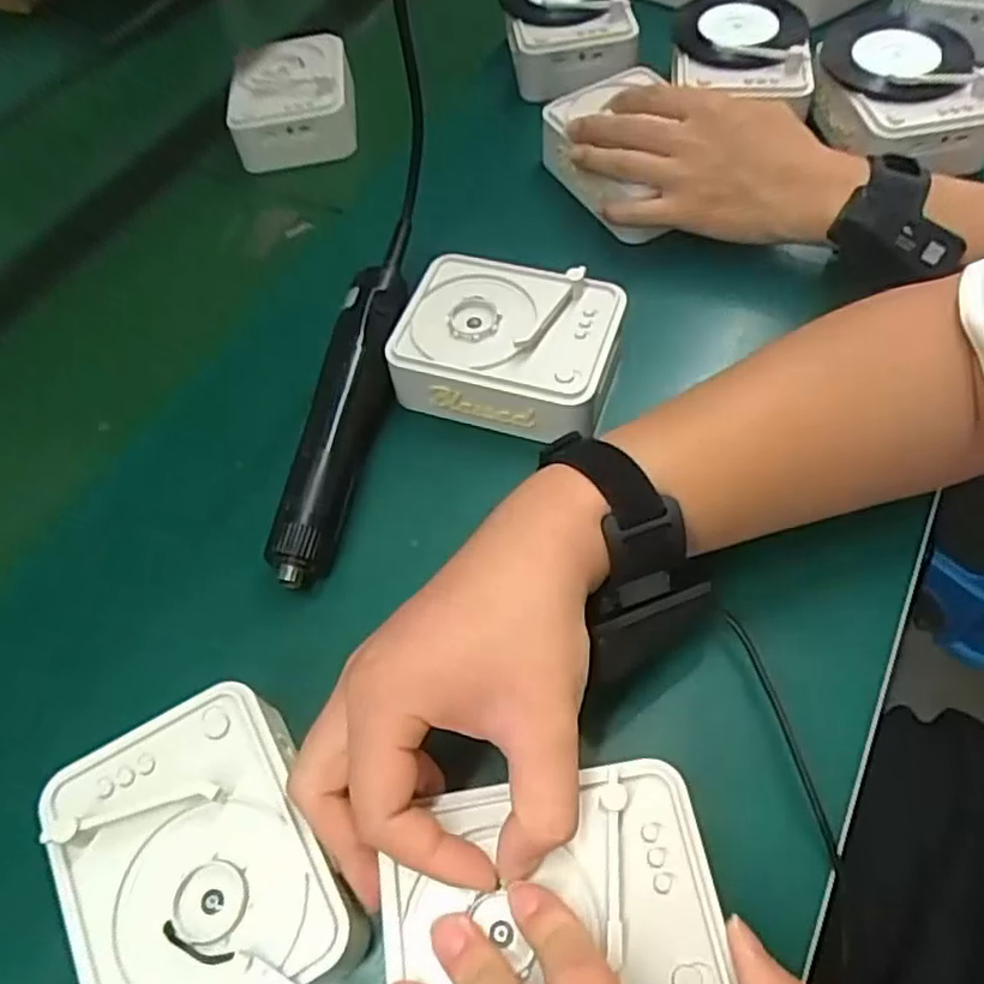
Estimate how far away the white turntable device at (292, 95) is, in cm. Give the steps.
Edges: (292, 38), (292, 169)
True size: about 11.3 cm
Size in the image = 169 - 38 = 131 px
Focal length: about 760 px
Distance from the camera = focal length * true size / size in the image = 760 * 11.3 / 131 = 65.6 cm
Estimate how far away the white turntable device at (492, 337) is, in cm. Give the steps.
Edges: (399, 316), (614, 369)
True size: about 13.5 cm
Size in the image = sqrt((614 - 399)^2 + (369 - 316)^2) = 221 px
Distance from the camera = focal length * true size / size in the image = 760 * 13.5 / 221 = 46.4 cm
